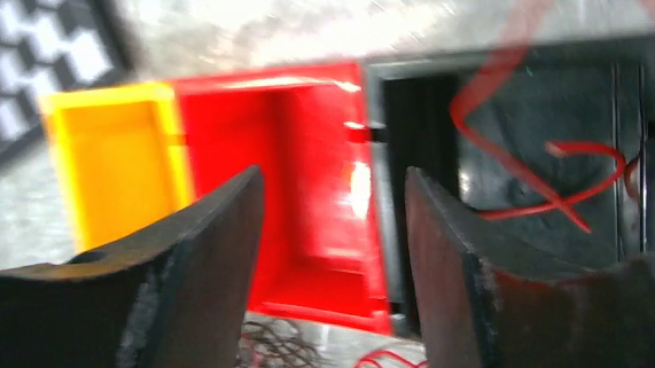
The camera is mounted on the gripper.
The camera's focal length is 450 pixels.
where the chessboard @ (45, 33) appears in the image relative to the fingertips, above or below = Above.
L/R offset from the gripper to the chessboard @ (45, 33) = 10.3 inches left.
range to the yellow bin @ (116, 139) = 13.8 inches.
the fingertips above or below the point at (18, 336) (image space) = Above.
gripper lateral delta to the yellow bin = 7.0 inches left.
